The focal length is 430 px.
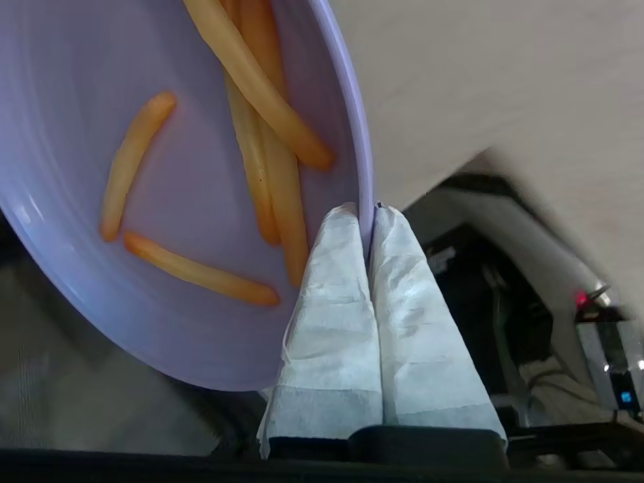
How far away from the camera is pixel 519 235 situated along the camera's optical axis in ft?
0.875

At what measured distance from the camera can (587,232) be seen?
0.246 m

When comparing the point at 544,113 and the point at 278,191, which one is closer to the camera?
the point at 278,191

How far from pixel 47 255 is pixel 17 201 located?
2.7 cm

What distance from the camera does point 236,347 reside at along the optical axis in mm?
184

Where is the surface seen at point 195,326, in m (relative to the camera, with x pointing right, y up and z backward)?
(-0.058, -0.039, -0.196)

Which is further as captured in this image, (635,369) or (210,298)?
(635,369)

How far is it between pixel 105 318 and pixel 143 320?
0.017m

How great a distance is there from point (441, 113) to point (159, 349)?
7.83 inches

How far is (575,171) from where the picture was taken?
23.5 centimetres

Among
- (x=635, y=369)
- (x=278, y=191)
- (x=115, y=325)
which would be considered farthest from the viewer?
(x=635, y=369)

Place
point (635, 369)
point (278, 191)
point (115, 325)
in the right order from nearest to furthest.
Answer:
1. point (278, 191)
2. point (115, 325)
3. point (635, 369)

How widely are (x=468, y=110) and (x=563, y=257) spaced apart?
10.5cm

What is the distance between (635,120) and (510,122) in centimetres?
5.8

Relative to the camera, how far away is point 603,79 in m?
0.212

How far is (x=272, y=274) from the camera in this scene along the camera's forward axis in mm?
184

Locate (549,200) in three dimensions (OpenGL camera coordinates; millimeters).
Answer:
(131, 24, -248)

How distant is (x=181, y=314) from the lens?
0.200 meters

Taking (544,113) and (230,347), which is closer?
(230,347)

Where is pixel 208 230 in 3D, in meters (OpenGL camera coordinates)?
(-0.050, 0.005, -0.190)

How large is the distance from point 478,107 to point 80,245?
22.0 centimetres

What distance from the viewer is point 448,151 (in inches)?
10.28

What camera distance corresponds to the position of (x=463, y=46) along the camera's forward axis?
0.765ft
